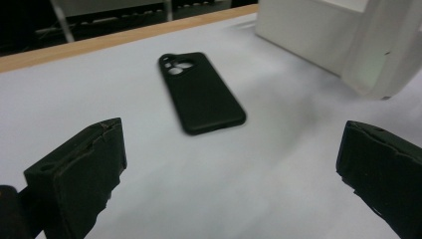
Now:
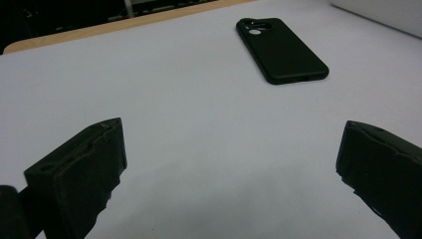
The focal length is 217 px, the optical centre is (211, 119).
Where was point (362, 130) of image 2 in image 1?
on the gripper
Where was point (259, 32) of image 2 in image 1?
[179, 71]
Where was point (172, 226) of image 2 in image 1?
out of view
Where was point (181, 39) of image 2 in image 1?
[95, 80]
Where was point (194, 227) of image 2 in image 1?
out of view
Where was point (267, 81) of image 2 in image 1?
[184, 131]
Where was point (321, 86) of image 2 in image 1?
[240, 131]
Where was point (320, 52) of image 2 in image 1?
[242, 90]
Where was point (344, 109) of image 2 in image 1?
[260, 160]
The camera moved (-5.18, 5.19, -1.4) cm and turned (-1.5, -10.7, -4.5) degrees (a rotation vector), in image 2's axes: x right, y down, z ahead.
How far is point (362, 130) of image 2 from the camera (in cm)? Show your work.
Same point in image 1: it moves with the camera, so can't triangulate
Depth: about 7.8 cm
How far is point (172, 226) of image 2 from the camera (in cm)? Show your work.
Same point in image 1: out of view, so can't triangulate
Depth: about 14.6 cm
